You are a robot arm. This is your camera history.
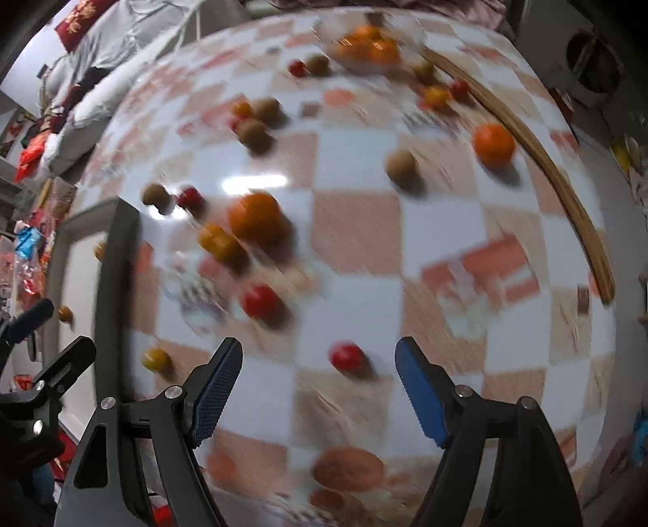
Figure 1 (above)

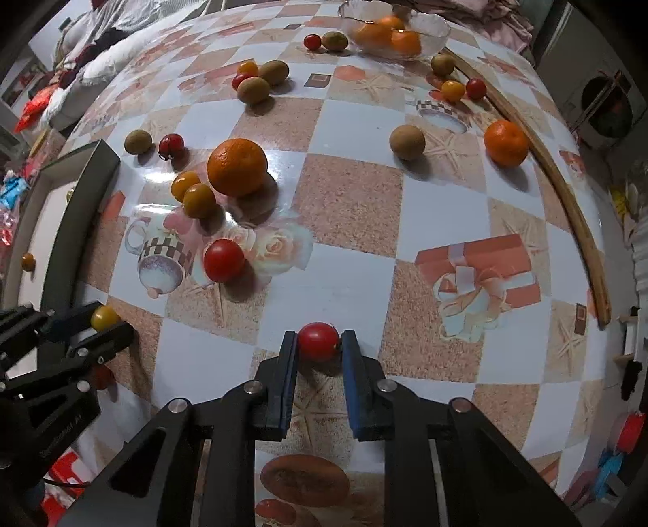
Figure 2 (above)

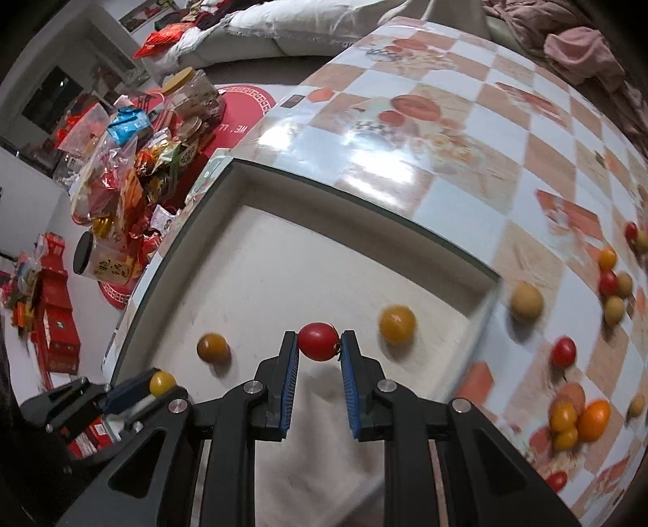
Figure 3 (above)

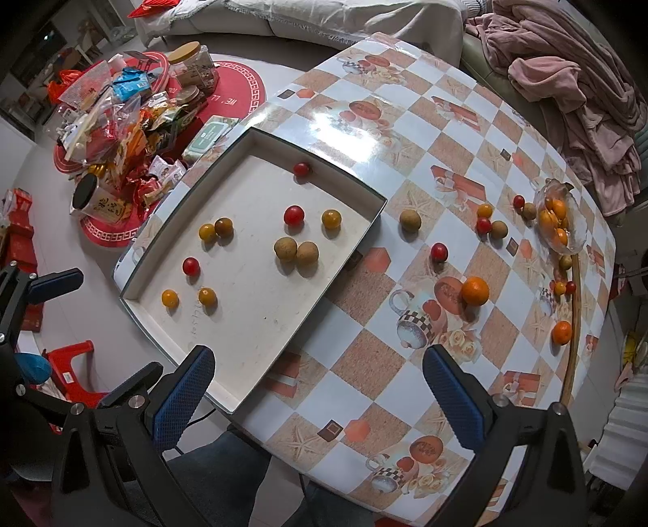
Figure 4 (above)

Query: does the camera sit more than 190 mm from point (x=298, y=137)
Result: yes
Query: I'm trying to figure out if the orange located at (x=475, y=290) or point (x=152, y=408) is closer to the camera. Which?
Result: point (x=152, y=408)
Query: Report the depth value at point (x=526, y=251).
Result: 280 mm
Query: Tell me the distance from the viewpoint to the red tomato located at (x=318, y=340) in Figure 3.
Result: 111 mm
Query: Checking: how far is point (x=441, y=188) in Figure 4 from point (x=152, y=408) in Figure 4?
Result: 368 mm
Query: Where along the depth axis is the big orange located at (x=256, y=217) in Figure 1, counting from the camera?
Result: 154 mm
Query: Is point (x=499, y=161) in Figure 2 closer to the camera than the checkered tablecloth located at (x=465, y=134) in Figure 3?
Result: yes
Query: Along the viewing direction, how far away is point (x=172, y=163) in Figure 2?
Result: 163 mm
